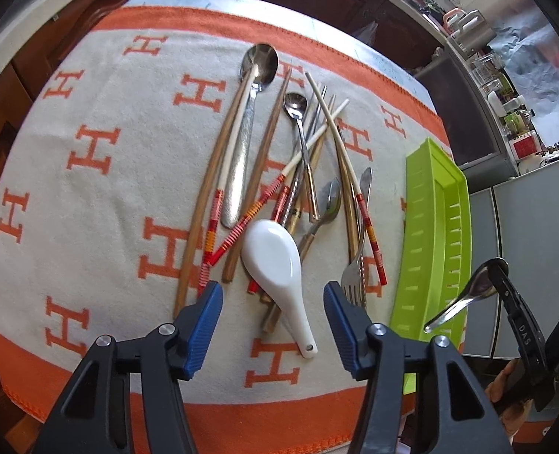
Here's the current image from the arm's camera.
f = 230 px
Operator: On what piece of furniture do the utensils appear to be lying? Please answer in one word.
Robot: Table
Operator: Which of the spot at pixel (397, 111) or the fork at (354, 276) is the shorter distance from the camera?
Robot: The fork at (354, 276)
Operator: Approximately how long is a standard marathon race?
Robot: A standard marathon is approximately 42.2 kilometres long.
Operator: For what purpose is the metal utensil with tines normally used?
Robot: It is normally used for picking up food and bringing it to the mouth.
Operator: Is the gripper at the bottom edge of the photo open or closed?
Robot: The gripper is open.
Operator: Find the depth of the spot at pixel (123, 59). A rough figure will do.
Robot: 15 centimeters
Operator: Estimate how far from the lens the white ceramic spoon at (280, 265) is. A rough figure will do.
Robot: 16 centimeters
